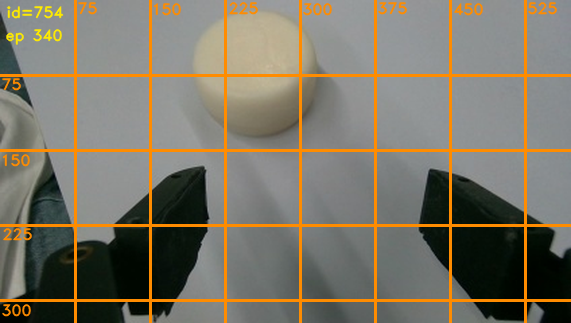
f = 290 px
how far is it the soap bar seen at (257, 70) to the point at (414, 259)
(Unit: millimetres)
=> roughly 118 millimeters
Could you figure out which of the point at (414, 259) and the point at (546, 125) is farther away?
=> the point at (546, 125)
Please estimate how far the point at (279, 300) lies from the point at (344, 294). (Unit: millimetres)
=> roughly 30 millimeters
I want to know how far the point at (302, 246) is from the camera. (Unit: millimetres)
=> roughly 143 millimeters
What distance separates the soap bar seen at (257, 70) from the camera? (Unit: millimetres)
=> roughly 143 millimeters
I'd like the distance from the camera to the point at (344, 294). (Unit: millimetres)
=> roughly 134 millimeters
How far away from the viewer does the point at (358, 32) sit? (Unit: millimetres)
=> roughly 193 millimeters
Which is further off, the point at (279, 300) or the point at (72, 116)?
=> the point at (72, 116)
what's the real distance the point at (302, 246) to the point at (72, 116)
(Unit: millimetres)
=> roughly 158 millimeters
